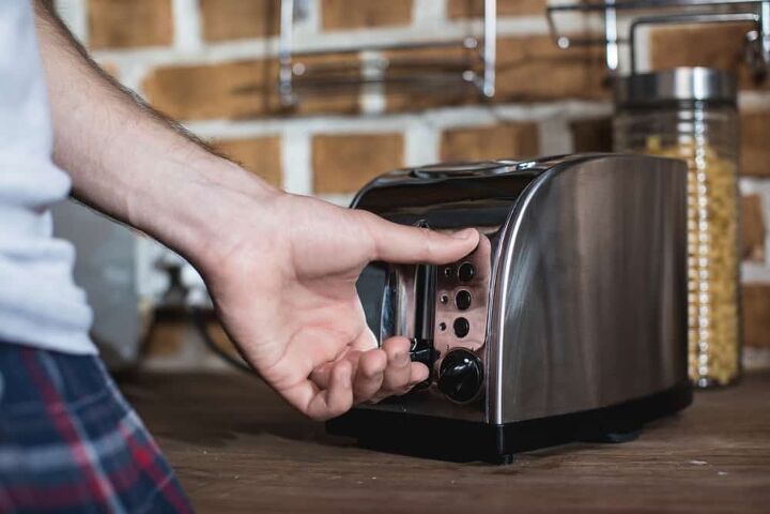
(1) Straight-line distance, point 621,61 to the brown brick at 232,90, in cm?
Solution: 37.9
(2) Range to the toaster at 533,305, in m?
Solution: 1.021
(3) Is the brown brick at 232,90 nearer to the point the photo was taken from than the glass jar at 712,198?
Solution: nope
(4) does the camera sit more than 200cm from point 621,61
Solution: nope
